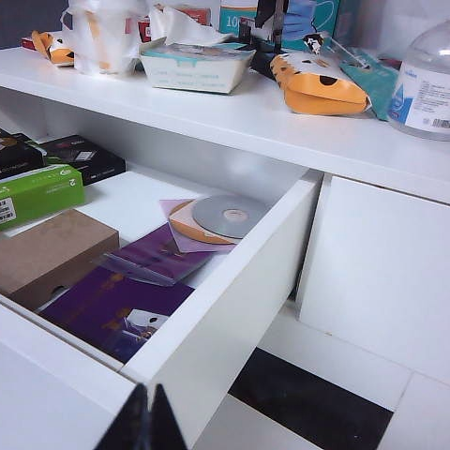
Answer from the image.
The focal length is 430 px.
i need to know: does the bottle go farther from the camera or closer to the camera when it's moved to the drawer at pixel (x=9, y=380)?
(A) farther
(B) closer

(B) closer

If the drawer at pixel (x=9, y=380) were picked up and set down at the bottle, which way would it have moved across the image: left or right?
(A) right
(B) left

(A) right

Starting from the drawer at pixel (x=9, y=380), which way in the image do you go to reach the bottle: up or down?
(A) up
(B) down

(A) up

